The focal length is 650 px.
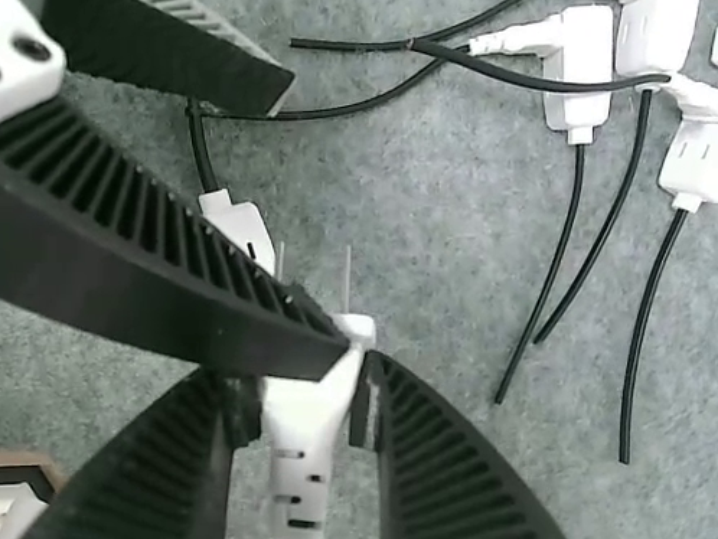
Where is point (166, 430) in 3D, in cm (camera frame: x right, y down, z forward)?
(-3.0, 2.5, 10.1)

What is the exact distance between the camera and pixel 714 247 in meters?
0.35

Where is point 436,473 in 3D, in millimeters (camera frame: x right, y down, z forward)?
(11, 30, 95)

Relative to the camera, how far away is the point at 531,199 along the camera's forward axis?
30.8cm

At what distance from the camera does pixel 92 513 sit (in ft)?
0.27

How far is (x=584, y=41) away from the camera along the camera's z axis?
0.28m

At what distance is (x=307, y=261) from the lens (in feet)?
0.91

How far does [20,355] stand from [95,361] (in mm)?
27

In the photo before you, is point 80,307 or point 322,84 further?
point 322,84

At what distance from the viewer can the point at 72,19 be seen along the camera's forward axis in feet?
0.43

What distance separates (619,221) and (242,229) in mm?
189

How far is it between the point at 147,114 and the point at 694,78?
26.6cm

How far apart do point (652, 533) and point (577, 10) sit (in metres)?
0.27

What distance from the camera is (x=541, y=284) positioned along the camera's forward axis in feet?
1.03

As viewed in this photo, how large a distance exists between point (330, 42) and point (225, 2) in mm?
45

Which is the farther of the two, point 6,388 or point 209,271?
point 6,388

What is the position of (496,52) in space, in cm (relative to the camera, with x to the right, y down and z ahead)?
(6.1, -9.6, 28.8)

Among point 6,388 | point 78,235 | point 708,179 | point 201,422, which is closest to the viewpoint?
point 78,235

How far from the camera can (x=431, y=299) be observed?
11.71 inches

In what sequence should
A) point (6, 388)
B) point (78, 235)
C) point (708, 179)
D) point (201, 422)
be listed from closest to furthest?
1. point (78, 235)
2. point (201, 422)
3. point (6, 388)
4. point (708, 179)

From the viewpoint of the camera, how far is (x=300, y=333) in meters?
0.10

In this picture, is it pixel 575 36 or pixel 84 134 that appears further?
pixel 575 36

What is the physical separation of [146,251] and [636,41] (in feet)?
0.92
